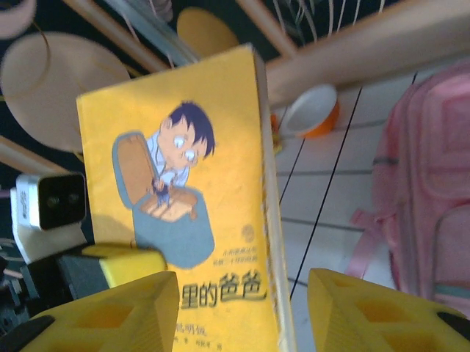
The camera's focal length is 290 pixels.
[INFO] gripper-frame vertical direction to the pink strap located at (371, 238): Down.
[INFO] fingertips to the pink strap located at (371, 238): 36.9 centimeters.
